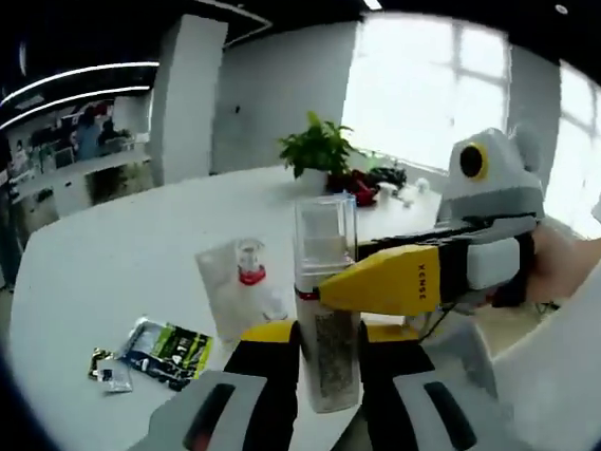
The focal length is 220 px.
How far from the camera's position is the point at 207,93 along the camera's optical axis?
7.528 ft

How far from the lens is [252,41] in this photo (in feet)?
8.097

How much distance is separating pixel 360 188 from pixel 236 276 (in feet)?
2.789

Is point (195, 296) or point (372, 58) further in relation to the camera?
point (372, 58)

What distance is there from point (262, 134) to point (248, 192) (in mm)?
2132

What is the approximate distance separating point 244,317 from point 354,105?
238.9 cm

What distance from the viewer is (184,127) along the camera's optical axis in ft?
7.465

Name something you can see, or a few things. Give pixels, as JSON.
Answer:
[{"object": "clear-capped bottle", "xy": [324, 314]}]

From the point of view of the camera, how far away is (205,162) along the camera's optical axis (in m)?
2.777

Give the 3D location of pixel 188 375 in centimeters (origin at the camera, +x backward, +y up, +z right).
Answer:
(-24.1, -21.6, -17.0)

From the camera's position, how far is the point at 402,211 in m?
0.993

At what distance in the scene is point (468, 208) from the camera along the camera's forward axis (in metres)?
0.133

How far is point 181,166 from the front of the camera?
2.472 meters

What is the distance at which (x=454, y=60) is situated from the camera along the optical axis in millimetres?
1311

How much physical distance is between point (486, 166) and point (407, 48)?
2463mm

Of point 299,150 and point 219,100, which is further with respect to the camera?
point 219,100

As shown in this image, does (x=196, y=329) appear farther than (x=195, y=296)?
No

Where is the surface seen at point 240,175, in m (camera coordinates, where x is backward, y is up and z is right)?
(-1.277, 0.293, -0.361)
